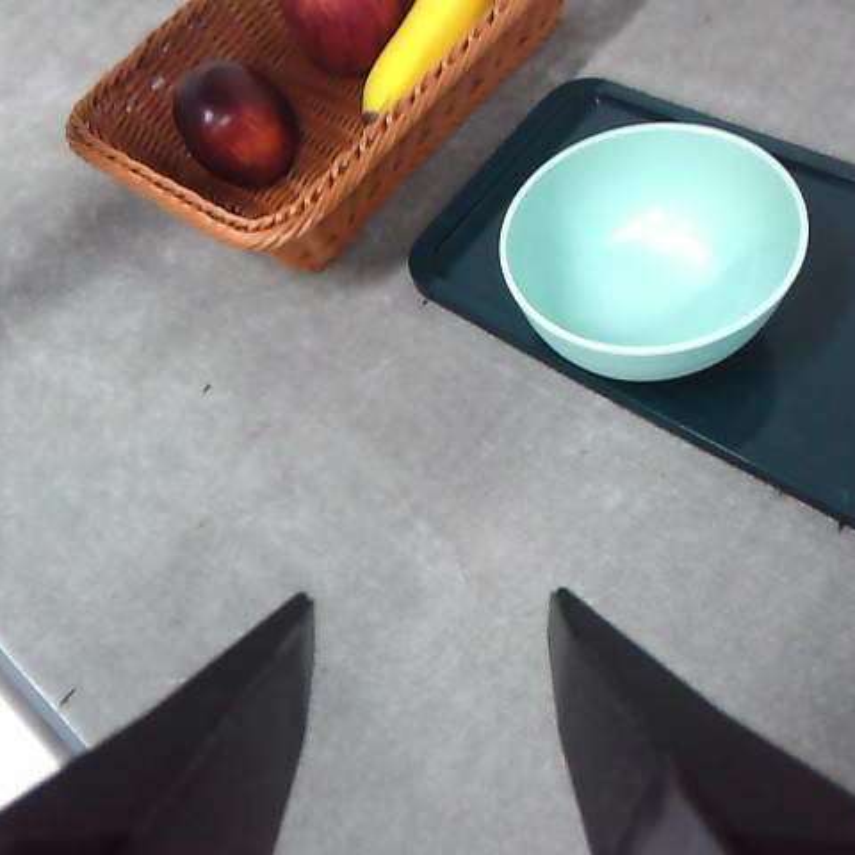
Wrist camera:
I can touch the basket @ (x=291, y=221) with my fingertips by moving six centimetres left, three centimetres up and twenty-eight centimetres forward.
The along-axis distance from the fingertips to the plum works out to thirty-five centimetres.
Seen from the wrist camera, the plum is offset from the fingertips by ten centimetres left.
